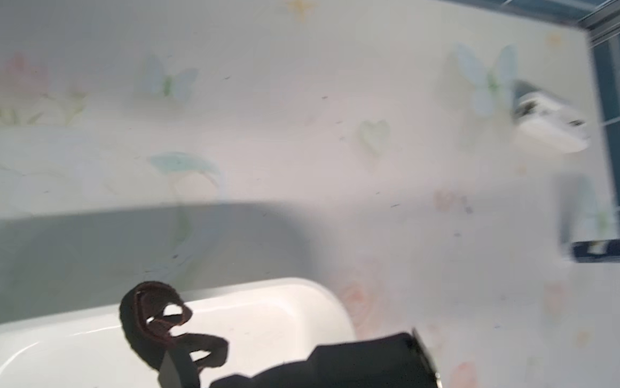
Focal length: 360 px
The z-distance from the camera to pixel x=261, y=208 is 30.3cm.
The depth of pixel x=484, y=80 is 43.4cm.
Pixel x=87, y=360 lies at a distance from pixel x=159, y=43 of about 22.6cm.
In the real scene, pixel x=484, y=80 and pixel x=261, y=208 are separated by 31.3cm, point to point.
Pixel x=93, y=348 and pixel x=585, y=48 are 68.6cm apart.
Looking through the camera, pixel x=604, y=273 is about 47.5cm away.
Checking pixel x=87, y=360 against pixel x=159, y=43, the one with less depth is pixel x=87, y=360.
